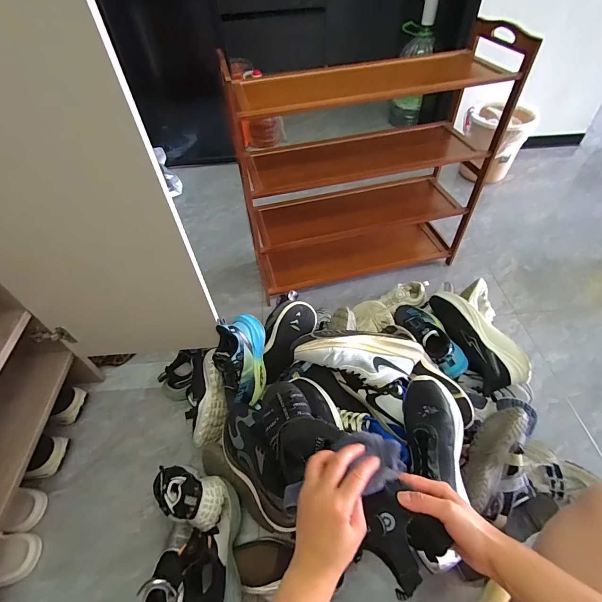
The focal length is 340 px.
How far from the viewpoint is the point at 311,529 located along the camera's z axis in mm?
349

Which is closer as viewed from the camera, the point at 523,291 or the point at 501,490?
the point at 501,490

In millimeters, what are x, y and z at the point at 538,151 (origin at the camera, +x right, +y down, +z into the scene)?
(1051, -660, 1497)

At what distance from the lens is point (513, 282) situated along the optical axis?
3.640ft

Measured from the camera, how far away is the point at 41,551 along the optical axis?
27.62 inches

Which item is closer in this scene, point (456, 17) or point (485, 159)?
point (485, 159)

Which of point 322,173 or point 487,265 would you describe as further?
point 487,265

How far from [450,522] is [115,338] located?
83.9cm

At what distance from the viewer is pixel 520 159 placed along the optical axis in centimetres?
155.2

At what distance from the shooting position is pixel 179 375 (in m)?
0.865

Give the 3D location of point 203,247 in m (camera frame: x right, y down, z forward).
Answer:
(-0.364, -0.201, 1.268)

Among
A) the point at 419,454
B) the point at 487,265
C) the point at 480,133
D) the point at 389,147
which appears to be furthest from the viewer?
the point at 480,133

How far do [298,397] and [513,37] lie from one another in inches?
35.99

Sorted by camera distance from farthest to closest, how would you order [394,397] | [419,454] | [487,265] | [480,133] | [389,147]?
[480,133]
[487,265]
[389,147]
[394,397]
[419,454]

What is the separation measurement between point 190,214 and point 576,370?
1.447m

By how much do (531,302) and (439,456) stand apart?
2.413ft

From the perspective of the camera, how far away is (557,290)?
3.580 feet

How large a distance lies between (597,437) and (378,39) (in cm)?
236.9

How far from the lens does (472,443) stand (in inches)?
28.48

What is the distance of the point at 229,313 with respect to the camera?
1113mm

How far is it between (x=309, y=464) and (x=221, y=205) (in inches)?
55.18

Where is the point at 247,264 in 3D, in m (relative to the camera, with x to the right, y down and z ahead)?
(-0.193, -0.132, 1.216)

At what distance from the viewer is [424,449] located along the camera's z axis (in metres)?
0.600
